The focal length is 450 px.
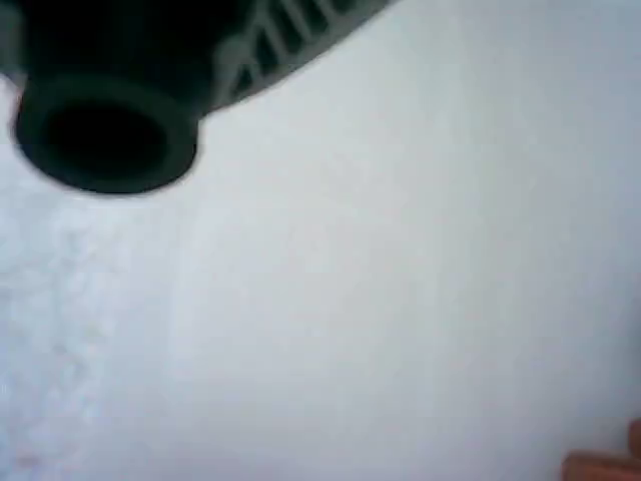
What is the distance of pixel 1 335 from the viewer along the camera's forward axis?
24.1cm

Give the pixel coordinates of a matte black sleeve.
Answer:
(105, 135)
